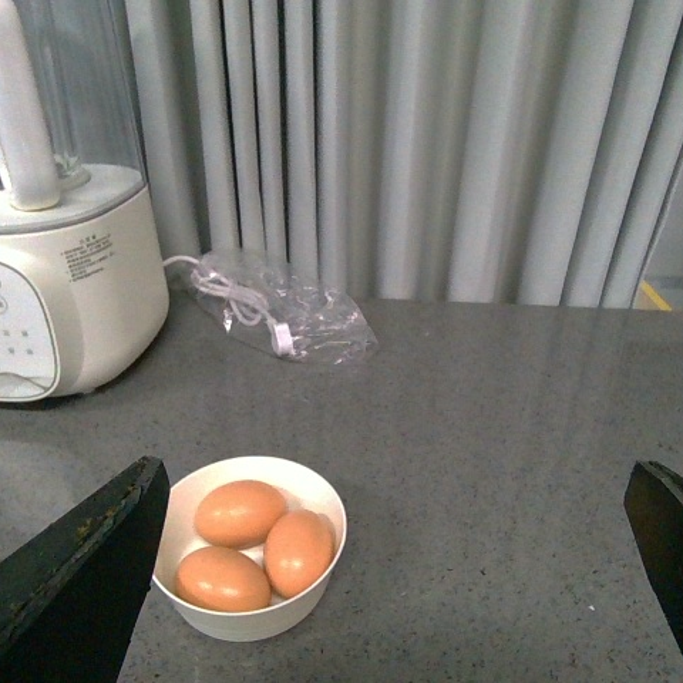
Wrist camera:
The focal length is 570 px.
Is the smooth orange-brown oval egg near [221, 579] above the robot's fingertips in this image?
No.
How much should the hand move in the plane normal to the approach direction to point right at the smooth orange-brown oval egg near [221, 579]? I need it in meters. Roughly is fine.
Left 0.07 meters, down 0.19 meters.
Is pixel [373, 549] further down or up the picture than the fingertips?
Down.
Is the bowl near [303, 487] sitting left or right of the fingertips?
Left.
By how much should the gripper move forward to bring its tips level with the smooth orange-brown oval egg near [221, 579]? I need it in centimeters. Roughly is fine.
~13 centimeters.
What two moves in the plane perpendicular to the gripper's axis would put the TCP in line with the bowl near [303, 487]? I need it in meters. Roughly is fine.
Left 0.03 meters, down 0.20 meters.
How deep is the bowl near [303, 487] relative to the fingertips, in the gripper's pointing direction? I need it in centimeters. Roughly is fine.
~21 centimeters.
